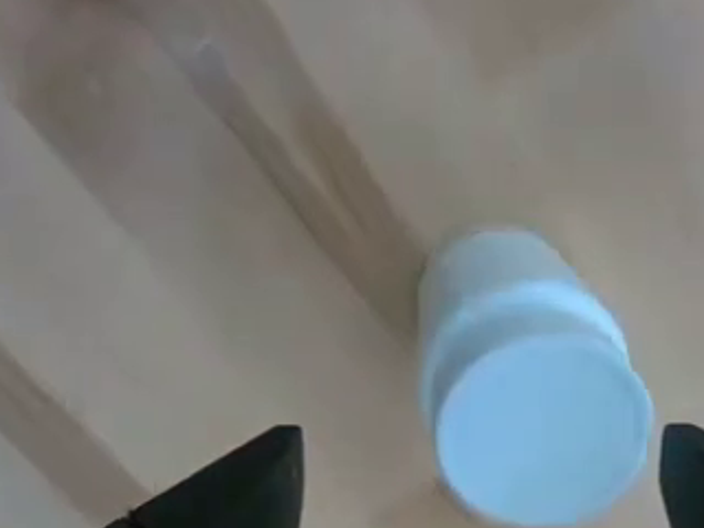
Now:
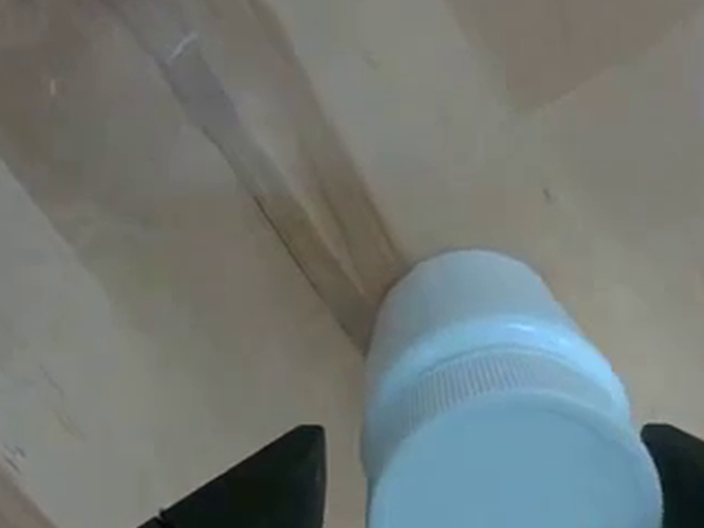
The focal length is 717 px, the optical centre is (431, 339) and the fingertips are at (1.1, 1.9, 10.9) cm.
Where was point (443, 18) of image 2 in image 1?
[419, 14]
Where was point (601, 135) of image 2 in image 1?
[560, 106]
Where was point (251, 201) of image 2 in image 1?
[268, 179]
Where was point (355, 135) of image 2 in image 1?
[352, 118]
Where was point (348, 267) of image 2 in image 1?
[356, 233]
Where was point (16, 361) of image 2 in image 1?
[77, 324]
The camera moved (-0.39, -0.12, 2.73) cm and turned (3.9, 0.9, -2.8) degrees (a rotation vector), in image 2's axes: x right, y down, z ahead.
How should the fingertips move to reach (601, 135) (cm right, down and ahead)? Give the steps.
Match in image 1: (560, 106)
Lens distortion: small
Corrected for the turn = (560, 106) rotated by (-3.9, -0.9, 2.8) degrees = (556, 166)
Disparity in x = 556 - 601 = -45 px
Pixels from centre = 556 - 431 = 125 px
Depth = (focal length * move right - pixels from centre * move ahead) / disparity = (717 * (-0.39) - 125 * 2.73) / (-45) = (-279.63 - 341.25) / (-45) = -620.88 / (-45) = 13.8 cm
Right of the camera = (x - centre x) * depth / focal length = (601 - 431) * 13.8 / 717 = 3.3 cm
Down from the camera = (y - centre y) * depth / focal length = (135 - 339) * 13.8 / 717 = -3.9 cm
From the fingertips = (right, down, depth) - fingertips = (3.3, -3.9, 13.8) - (1.1, 1.9, 10.9) = (2.2, -5.8, 2.9) cm
Would the fingertips close on that exact spot? no
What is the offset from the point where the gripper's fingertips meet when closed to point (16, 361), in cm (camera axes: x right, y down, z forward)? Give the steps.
Match in image 1: (77, 324)
Lens distortion: small
Corrected for the turn = (77, 324) rotated by (-3.9, -0.9, 2.8) degrees = (63, 355)
Disparity in x = 63 - 16 = 47 px
Pixels from centre = 63 - 431 = -368 px
Depth = (focal length * move right - pixels from centre * move ahead) / disparity = (717 * (-0.39) - (-368) * 2.73) / 47 = (-279.63 - (-1004.64)) / 47 = 725.01 / 47 = 15.4 cm
Right of the camera = (x - centre x) * depth / focal length = (16 - 431) * 15.4 / 717 = -8.9 cm
Down from the camera = (y - centre y) * depth / focal length = (361 - 339) * 15.4 / 717 = 0.5 cm
From the fingertips = (right, down, depth) - fingertips = (-8.9, 0.5, 15.4) - (1.1, 1.9, 10.9) = (-10.0, -1.4, 4.5) cm
Would the fingertips close on that exact spot? no
